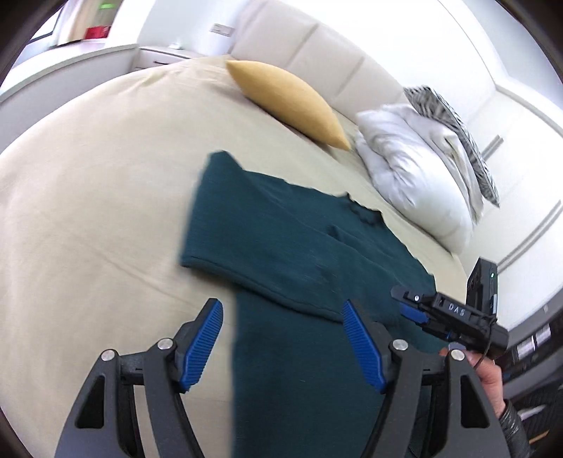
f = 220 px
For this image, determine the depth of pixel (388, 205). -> 24.1 in
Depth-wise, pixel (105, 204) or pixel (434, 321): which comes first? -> pixel (105, 204)
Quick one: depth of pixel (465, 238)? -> 27.4 in
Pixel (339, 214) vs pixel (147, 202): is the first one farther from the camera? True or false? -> true
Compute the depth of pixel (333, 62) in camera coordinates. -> 48.6 in
